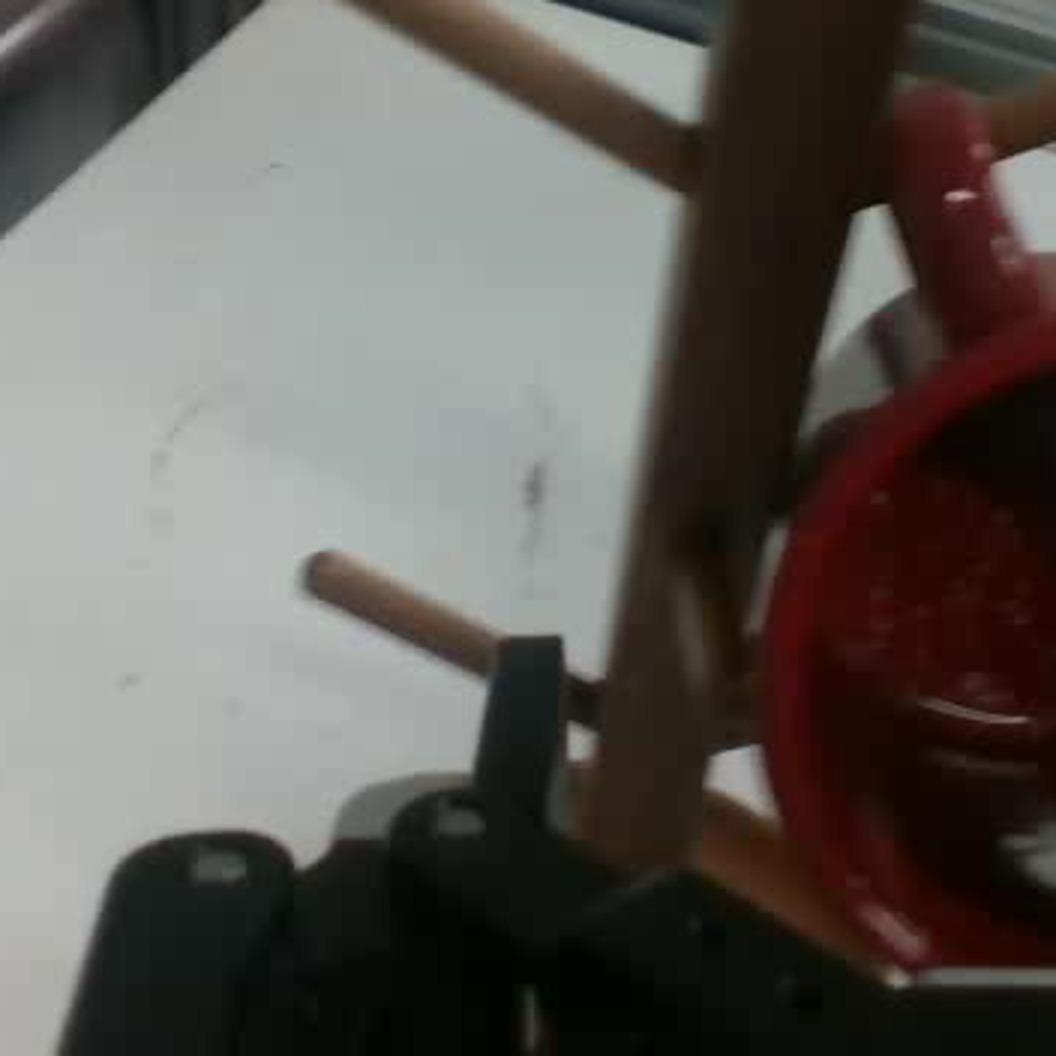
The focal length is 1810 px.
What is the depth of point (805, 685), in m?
0.229
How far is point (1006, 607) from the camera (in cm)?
30.8
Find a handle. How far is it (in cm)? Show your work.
Position in the image: (976, 283)
Opposite edges: (897, 229), (998, 198)
Span in the image = √((998 − 897)² + (229 − 198)²) = 106 px
Real span ≈ 1.3 cm
Depth = focal length × real span ÷ span in the image = 1810 × 1.3 ÷ 106 = 22.2 cm
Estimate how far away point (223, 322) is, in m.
0.605
